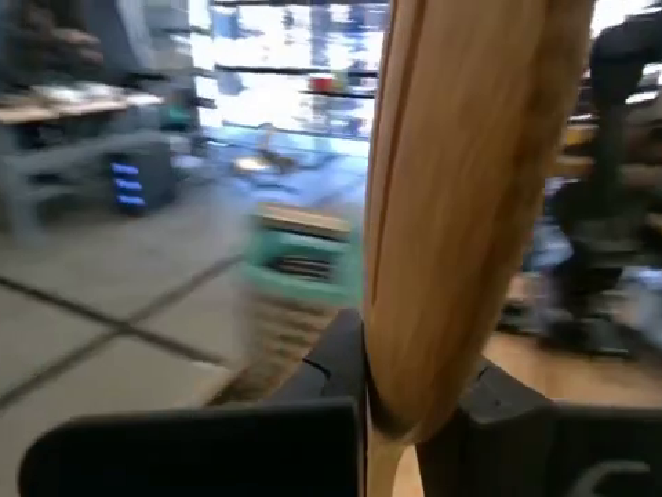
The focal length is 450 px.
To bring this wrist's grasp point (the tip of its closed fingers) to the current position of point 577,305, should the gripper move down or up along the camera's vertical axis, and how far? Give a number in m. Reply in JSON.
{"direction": "down", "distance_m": 0.059}

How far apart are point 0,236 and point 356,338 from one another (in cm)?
381.5

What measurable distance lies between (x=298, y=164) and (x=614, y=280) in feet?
13.00

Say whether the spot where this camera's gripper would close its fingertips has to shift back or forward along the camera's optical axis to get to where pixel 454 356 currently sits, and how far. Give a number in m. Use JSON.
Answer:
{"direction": "back", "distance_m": 0.044}

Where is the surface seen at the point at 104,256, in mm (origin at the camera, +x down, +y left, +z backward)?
(48, 1434, -2876)

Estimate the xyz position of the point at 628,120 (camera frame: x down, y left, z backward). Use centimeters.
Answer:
(-14.4, -33.6, -48.8)

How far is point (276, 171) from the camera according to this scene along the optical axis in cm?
413.8

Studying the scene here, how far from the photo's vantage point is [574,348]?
61.0cm

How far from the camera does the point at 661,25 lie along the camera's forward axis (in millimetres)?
437

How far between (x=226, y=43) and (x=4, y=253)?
2701 mm

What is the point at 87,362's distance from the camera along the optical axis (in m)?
1.93

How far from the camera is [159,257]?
287.3 cm

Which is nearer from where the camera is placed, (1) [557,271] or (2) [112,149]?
(1) [557,271]

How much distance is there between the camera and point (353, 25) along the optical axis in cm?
424.2

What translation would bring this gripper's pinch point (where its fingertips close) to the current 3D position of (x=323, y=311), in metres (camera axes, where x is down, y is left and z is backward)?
(0.034, 0.021, -0.276)

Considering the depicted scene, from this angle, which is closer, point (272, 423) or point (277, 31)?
point (272, 423)

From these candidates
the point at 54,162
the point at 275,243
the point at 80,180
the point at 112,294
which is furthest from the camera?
the point at 80,180

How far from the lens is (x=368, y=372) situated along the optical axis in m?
0.08

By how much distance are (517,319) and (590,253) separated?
157 mm

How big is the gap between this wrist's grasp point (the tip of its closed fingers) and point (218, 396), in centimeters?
46.4

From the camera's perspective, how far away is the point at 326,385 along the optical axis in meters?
0.07

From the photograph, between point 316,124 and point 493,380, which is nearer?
point 493,380

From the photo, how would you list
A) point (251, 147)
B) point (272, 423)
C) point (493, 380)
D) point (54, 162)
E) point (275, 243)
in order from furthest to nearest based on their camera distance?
point (251, 147) → point (54, 162) → point (275, 243) → point (493, 380) → point (272, 423)

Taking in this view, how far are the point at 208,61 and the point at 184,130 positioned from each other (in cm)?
72.8

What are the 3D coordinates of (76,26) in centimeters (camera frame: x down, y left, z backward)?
(-172.0, 197.3, -353.4)

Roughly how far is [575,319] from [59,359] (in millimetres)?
2050

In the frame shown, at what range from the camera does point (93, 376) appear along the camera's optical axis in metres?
1.85
